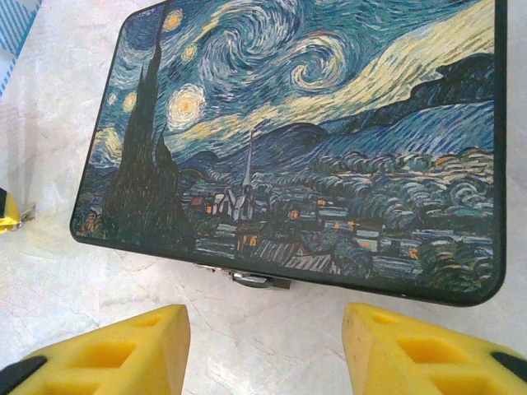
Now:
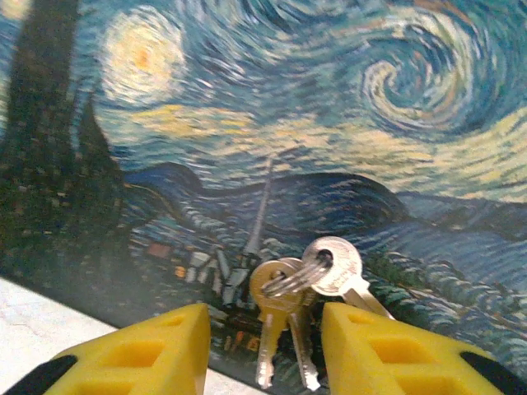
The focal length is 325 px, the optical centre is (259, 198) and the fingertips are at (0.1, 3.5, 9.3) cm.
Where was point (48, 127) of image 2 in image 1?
[142, 155]
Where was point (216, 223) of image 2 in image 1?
[226, 174]
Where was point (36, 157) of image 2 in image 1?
[135, 172]
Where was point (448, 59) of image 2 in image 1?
[330, 53]
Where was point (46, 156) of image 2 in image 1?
[140, 170]
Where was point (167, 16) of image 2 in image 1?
[196, 84]
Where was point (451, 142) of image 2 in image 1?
[341, 89]
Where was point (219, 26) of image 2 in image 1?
[220, 79]
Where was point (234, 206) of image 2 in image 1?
[235, 162]
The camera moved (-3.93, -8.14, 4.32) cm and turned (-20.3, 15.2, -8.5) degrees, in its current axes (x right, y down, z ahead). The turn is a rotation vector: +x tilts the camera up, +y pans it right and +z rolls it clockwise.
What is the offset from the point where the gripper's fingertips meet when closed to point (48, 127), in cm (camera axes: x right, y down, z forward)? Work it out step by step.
In image 1: (142, 155)
Lens distortion: small
With the camera's turn undone = (142, 155) rotated by (20.3, -15.2, 8.5) degrees = (24, -24)
Shift in y = -24 - 127 = -151 px
Pixels from centre = -24 - 198 = -222 px
Depth = (focal length * move down - pixels from centre * move ahead) / shift = (325 * (-8.14) - (-222) * 4.32) / (-151) = (-2645.5 - (-959.04)) / (-151) = -1686.46 / (-151) = 11.2 cm
Right of the camera = (x - centre x) * depth / focal length = (48 - 259) * 11.2 / 325 = -7.3 cm
Down from the camera = (y - centre y) * depth / focal length = (127 - 198) * 11.2 / 325 = -2.4 cm
Offset = (right, down, depth) - fingertips = (-7.3, -2.4, 11.2) - (0.1, 3.5, 9.3) = (-7.4, -5.9, 1.9) cm
Between the fingers? no
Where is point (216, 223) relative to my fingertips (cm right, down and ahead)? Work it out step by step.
In image 1: (226, 174)
Lens distortion: small
With the camera's turn undone = (226, 174) rotated by (20.3, -15.2, 8.5) degrees = (140, 30)
Shift in y = 30 - 223 = -193 px
Pixels from centre = 30 - 198 = -168 px
Depth = (focal length * move down - pixels from centre * move ahead) / shift = (325 * (-8.14) - (-168) * 4.32) / (-193) = (-2645.5 - (-725.76)) / (-193) = -1919.74 / (-193) = 9.9 cm
Right of the camera = (x - centre x) * depth / focal length = (216 - 259) * 9.9 / 325 = -1.3 cm
Down from the camera = (y - centre y) * depth / focal length = (223 - 198) * 9.9 / 325 = 0.8 cm
Offset = (right, down, depth) - fingertips = (-1.3, 0.8, 9.9) - (0.1, 3.5, 9.3) = (-1.4, -2.7, 0.6) cm
Between the fingers? no
